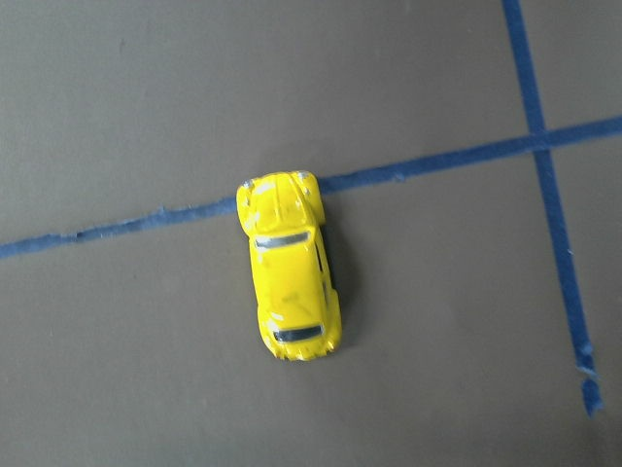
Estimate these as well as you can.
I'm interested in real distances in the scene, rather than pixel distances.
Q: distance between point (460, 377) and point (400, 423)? The distance is about 4.5 cm.
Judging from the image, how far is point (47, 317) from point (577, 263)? approx 32.3 cm
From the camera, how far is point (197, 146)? Around 27.5 cm.
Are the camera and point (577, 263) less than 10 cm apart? no
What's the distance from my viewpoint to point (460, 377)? About 26.9 cm from the camera.
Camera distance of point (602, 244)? That's 26.2 cm.
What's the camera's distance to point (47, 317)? Maybe 28.2 cm.
